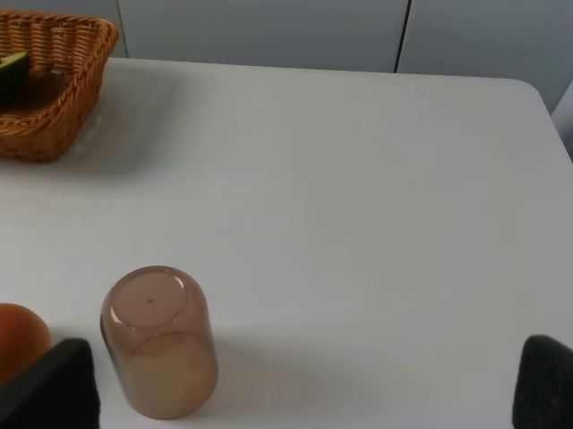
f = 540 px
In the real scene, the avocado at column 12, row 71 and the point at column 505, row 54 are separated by 591mm, point to point.
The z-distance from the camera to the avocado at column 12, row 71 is 556mm.
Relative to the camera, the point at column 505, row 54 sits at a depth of 723mm.
